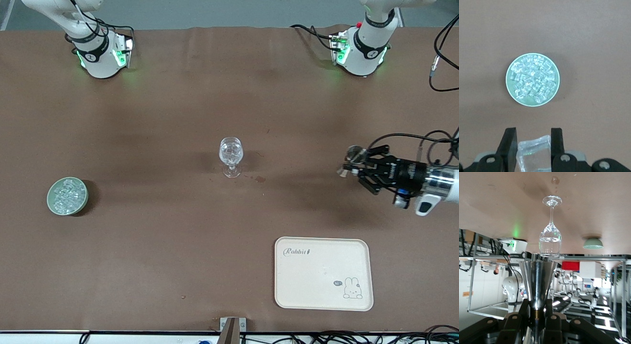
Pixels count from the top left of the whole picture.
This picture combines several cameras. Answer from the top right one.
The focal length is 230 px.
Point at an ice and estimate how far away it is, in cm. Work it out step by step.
Position in the image: (533, 79)
Opposite edges: (510, 79), (555, 79)
Size in the image = 555 − 510 = 45 px
Real size ≈ 11.3 cm
Depth = focal length × real size ÷ size in the image = 230 × 11.3 ÷ 45 = 57.8 cm
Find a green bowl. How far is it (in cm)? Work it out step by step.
Position in the image: (509, 88)
Opposite edges: (505, 80), (559, 80)
Size in the image = 559 − 505 = 54 px
Real size ≈ 13.6 cm
Depth = focal length × real size ÷ size in the image = 230 × 13.6 ÷ 54 = 57.9 cm
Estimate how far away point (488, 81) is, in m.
0.618
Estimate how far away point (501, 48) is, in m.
0.615
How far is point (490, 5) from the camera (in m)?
0.608
